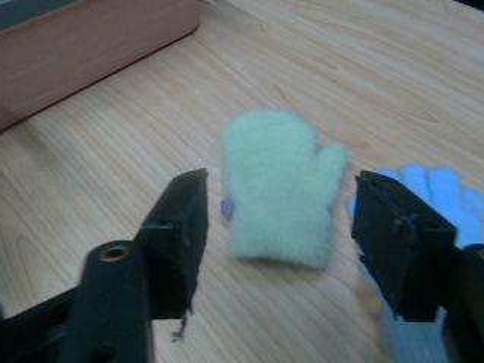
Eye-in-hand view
the pink bin @ <67, 46> vs the green mitten @ <277, 185> nearer camera: The green mitten
the green mitten @ <277, 185> width (real): 3 inches
distance camera to the blue glove @ <446, 191>: 8 inches
